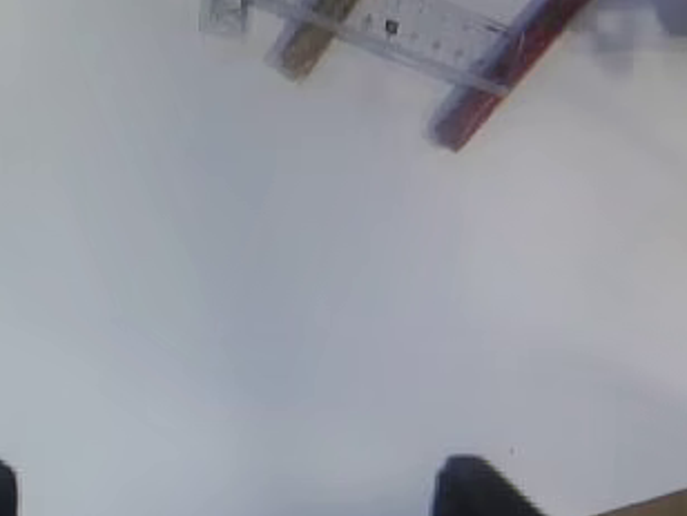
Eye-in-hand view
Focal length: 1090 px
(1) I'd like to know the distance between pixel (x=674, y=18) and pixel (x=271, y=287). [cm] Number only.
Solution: 22.1
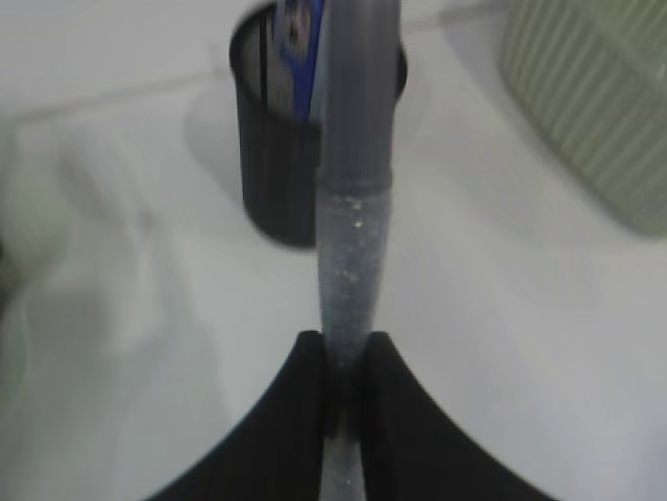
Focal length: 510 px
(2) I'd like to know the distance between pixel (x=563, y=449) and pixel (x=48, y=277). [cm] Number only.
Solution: 28.9
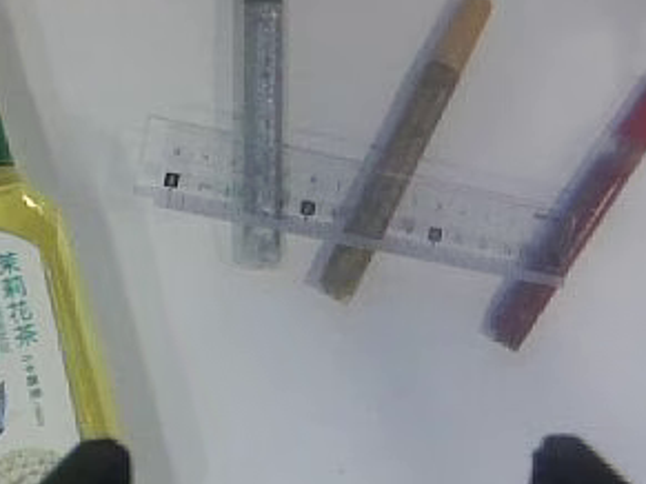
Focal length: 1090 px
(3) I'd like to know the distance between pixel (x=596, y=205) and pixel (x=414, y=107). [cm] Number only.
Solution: 8.4
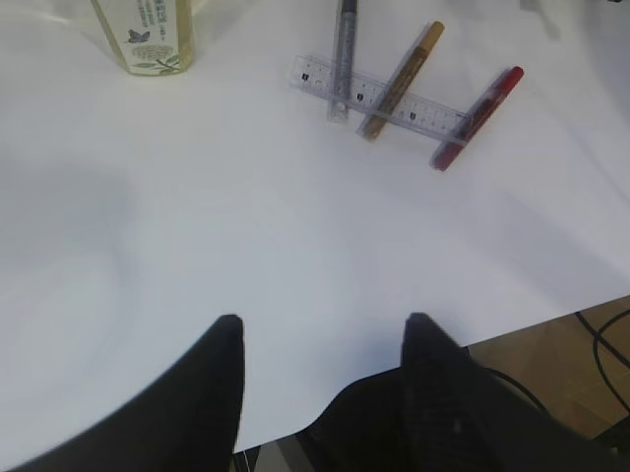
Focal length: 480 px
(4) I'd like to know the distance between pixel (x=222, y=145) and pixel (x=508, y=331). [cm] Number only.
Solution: 30.2
